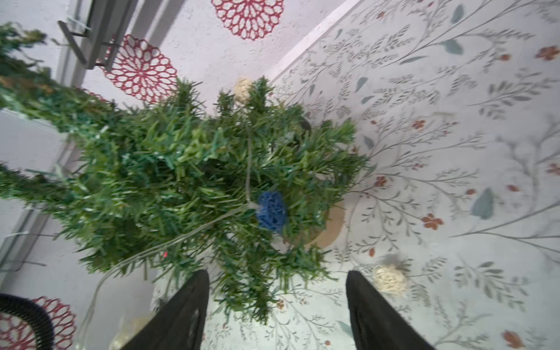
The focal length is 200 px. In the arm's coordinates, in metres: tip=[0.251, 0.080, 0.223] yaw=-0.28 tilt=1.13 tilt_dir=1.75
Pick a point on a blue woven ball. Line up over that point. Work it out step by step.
Blue woven ball: pixel (270, 212)
Going straight down, the gripper lands at: (402, 282)
Error right in the image: about -0.046 m
Error up in the image: about 0.050 m
Image right, in the arm's axes = (cos(yaw), sin(yaw)) = (cos(-0.28), sin(-0.28)) = (0.961, -0.276)
Image up, in the arm's axes = (-sin(yaw), cos(yaw)) = (0.276, 0.961)
Move = error right * image right + error up * image up = -0.046 * (0.961, -0.276) + 0.050 * (0.276, 0.961) = (-0.030, 0.061) m
Goal = tip + move = (0.251, 0.080) + (-0.030, 0.061) = (0.221, 0.141) m
Distance to move = sqrt((-0.030)^2 + 0.061^2) = 0.068 m
Lined up to begin with (within 0.02 m)? 0.068 >= 0.02, so no
